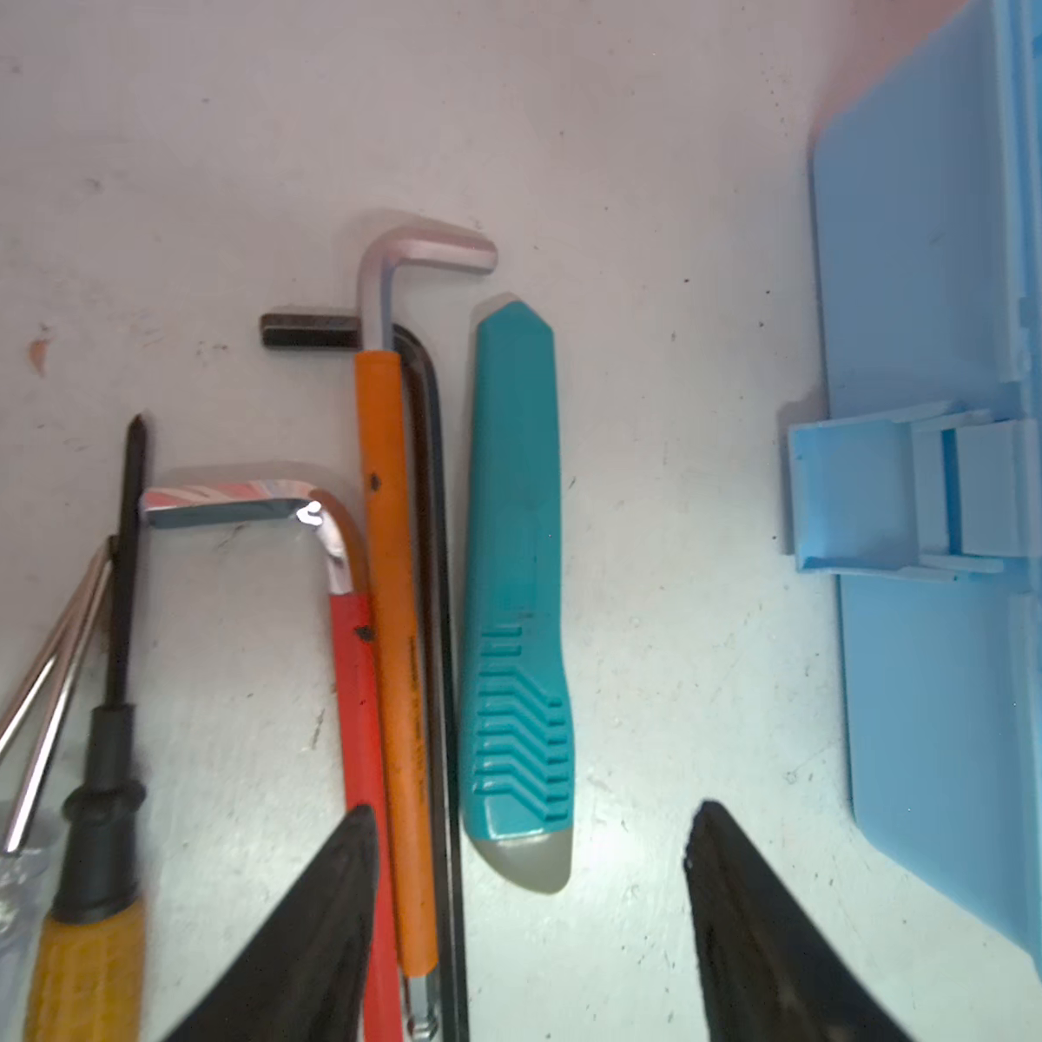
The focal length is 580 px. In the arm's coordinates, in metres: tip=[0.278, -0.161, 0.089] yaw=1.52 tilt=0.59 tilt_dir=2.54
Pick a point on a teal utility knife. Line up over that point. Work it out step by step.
Teal utility knife: at (515, 692)
Where the gripper would land: (438, 714)
Gap right in the image ≈ 0.021 m
Gap up in the image ≈ 0.006 m
Image right, in the arm's axes = (cos(yaw), sin(yaw)) = (cos(1.52), sin(1.52)) = (0.051, 0.999)
Image up, in the arm's axes = (-sin(yaw), cos(yaw)) = (-0.999, 0.051)
Move = gap right × image right + gap up × image up = 0.021 × (0.051, 0.999) + 0.006 × (-0.999, 0.051) = (-0.005, 0.021) m
New position = tip + move = (0.278, -0.161) + (-0.005, 0.021) = (0.273, -0.140) m
Distance to move = √((-0.005)² + 0.021²) = 0.022 m
Lined up already (within 0.02 m)? 0.022 ≥ 0.02, so no
